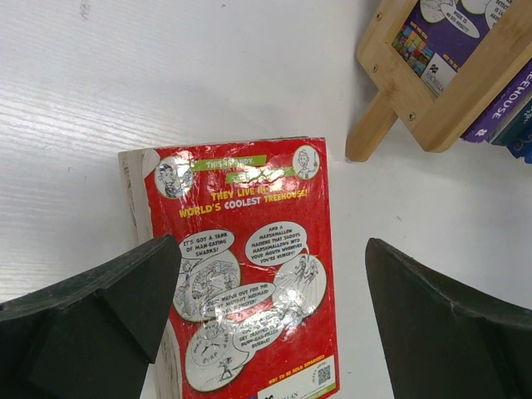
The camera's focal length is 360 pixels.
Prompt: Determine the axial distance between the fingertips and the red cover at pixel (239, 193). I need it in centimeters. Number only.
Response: 6.0

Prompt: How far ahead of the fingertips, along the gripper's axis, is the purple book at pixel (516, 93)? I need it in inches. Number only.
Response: 5.3

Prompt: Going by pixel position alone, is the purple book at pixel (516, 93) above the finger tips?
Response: yes

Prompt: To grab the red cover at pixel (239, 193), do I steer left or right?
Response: left

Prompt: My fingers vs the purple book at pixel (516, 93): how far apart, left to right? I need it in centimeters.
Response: 16.5 to the right

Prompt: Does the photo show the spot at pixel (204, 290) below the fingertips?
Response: yes

